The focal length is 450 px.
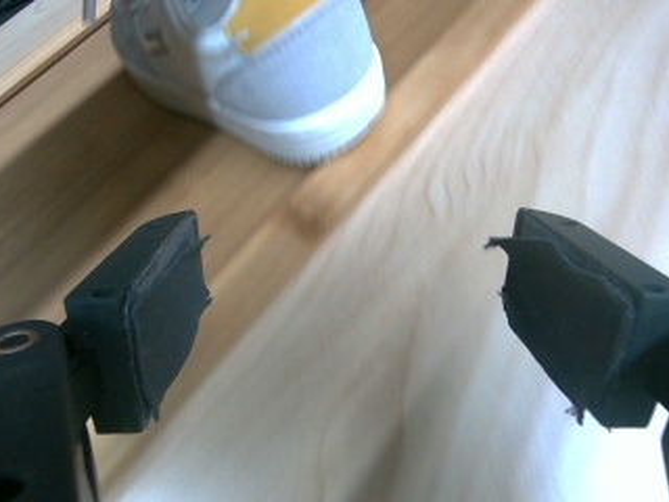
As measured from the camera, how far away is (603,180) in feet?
0.545

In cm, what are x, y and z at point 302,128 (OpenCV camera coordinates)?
(-1.2, -4.5, 16.7)

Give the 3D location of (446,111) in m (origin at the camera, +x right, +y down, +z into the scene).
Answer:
(0.047, -0.059, 0.193)

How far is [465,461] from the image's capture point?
0.132 m

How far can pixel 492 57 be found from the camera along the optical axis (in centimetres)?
20.3

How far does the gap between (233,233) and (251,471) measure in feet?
0.289

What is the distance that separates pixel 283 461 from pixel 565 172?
0.142m

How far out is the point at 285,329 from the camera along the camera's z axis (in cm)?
16.0

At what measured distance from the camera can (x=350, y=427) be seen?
141 mm

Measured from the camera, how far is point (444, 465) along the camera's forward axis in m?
0.132

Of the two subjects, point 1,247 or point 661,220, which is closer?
point 661,220

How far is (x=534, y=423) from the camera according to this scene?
134 mm

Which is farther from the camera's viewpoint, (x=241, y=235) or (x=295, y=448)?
(x=241, y=235)

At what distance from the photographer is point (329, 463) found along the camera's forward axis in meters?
0.137

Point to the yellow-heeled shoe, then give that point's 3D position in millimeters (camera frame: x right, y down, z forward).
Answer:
(264, 51), at (-23, -64, 145)

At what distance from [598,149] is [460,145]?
50mm

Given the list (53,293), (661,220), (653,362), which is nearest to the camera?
(653,362)

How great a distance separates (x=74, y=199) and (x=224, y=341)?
0.108 m
